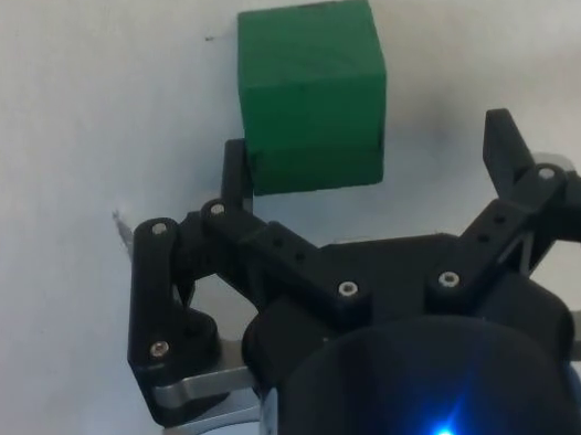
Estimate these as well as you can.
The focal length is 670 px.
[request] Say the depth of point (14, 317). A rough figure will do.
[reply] 37 centimeters
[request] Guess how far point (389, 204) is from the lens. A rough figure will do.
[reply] 32 centimeters
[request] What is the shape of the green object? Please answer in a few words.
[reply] Roughly a cube
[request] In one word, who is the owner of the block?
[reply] Unknown
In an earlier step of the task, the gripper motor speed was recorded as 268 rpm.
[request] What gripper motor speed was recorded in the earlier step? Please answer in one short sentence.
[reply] The recorded gripper motor speed was 268 rpm.
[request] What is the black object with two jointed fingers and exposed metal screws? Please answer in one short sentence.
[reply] It is a robotic gripper.
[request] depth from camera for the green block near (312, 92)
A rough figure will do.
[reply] 22 centimeters
